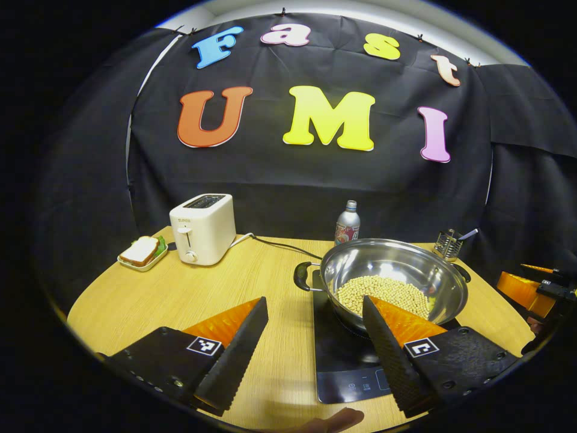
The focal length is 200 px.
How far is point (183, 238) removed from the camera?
1.409 feet

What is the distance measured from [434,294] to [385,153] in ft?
1.950

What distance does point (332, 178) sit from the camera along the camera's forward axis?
686 mm

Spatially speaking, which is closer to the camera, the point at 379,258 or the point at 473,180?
the point at 379,258

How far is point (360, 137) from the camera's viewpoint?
0.635 meters

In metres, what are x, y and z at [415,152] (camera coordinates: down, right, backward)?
(-0.300, 0.491, -0.607)

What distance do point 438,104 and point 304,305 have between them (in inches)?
39.41

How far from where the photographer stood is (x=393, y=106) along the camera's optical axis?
0.570 metres

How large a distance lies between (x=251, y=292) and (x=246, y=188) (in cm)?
46.8

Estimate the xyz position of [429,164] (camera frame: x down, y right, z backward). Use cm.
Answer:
(-25.3, 56.6, -60.7)

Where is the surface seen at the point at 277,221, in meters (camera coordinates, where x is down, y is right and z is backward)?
(0.022, -0.042, -0.749)

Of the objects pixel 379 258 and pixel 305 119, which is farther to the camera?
pixel 305 119

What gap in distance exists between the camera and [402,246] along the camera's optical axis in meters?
0.340

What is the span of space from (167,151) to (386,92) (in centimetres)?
94.7

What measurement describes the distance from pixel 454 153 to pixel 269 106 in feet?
2.671

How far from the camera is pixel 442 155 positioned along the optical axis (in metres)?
0.581

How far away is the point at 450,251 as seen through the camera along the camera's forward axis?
43.3 centimetres

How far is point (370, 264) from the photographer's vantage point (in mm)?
344

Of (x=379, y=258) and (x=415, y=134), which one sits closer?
(x=379, y=258)

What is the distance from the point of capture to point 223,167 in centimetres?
70.3

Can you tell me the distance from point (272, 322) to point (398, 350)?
28.4cm
